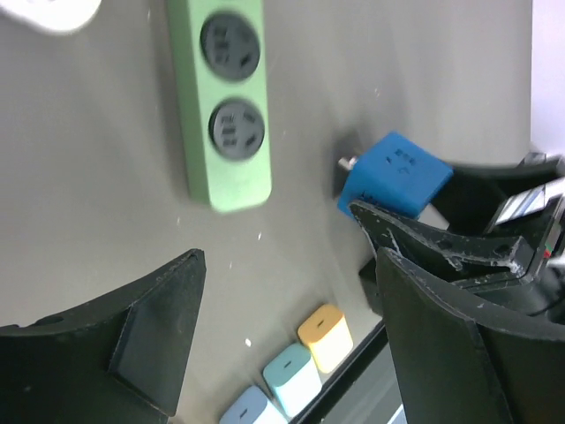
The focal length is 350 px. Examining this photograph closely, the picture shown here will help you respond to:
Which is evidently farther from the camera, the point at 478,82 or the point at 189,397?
the point at 478,82

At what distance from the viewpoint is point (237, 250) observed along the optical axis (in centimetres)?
25.5

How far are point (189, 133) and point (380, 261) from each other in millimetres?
133

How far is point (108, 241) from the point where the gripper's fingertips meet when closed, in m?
0.116

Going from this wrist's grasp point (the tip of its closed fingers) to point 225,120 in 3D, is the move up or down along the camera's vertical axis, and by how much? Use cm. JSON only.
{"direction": "up", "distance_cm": 7.1}

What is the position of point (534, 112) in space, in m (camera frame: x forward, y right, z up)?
(0.564, 0.410, 0.165)

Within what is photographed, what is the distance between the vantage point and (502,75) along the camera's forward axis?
0.460 metres

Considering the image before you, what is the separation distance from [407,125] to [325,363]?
0.803ft

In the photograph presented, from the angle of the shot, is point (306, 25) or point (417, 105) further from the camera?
point (417, 105)

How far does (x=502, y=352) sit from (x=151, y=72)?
205 millimetres

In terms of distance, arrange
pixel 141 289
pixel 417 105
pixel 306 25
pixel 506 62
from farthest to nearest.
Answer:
pixel 506 62, pixel 417 105, pixel 306 25, pixel 141 289

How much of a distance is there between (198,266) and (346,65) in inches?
8.67

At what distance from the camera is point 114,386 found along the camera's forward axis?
7.3 cm

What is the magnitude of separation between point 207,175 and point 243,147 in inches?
1.08

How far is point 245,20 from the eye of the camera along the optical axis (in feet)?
0.621

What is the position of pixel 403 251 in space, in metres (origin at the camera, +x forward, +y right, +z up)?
(0.253, 0.086, -0.028)

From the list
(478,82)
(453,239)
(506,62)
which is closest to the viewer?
(453,239)

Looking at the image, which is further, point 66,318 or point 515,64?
point 515,64

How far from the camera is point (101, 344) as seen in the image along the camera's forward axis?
0.068 metres

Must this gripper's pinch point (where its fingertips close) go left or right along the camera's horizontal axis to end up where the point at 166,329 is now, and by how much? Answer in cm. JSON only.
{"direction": "left", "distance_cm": 3.7}

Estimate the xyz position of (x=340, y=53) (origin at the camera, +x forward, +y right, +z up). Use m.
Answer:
(0.276, 0.043, 0.128)

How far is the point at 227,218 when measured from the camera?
24.5cm

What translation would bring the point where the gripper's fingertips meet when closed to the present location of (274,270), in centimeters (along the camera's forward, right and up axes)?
(13.3, -1.1, -2.8)

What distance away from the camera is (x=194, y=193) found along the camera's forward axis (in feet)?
0.716

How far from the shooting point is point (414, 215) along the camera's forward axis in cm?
25.2

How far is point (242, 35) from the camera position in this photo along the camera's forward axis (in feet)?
0.623

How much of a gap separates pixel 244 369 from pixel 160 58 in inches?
9.42
